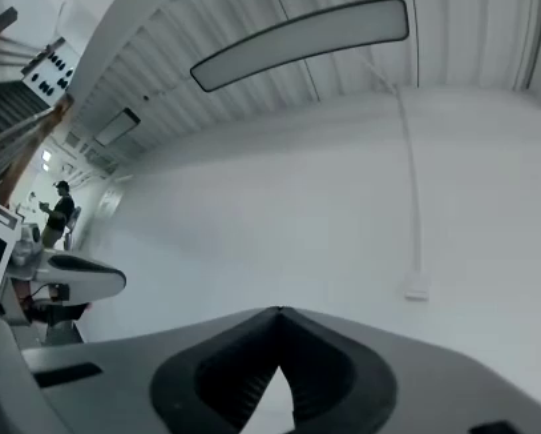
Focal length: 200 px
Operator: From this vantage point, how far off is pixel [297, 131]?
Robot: around 132 cm
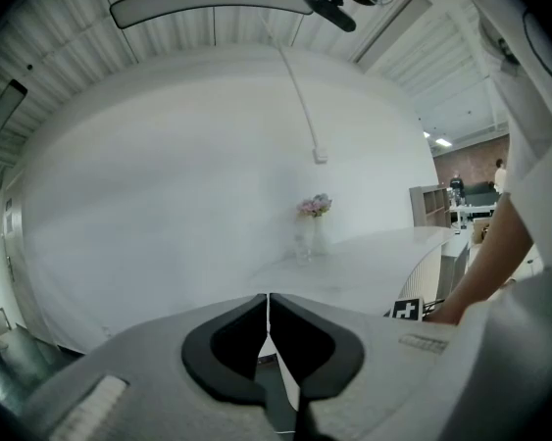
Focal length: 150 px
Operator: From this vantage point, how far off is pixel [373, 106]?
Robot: around 110 cm
